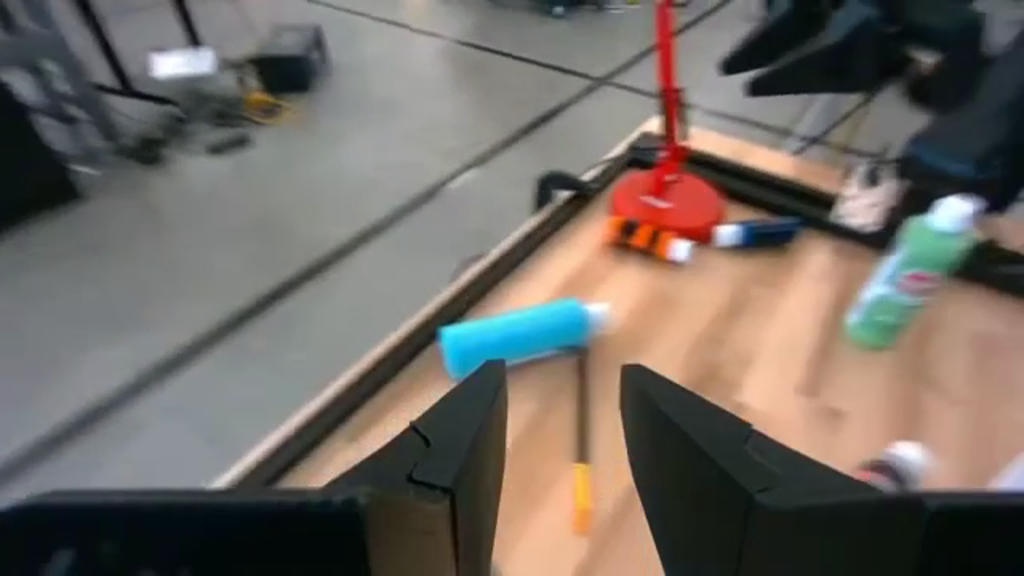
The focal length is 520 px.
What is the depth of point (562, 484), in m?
0.420
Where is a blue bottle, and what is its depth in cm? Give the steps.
Position in the image: (524, 335)
Edge pixels: (443, 355), (606, 314)
Span in the image = sqrt((606 - 443)^2 + (355 - 314)^2) = 168 px
Actual span ≈ 16.4 cm
Distance from the camera = focal length * actual span / span in the image = 520 * 16.4 / 168 = 50.8 cm
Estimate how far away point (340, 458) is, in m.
0.432
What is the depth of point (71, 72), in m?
2.112
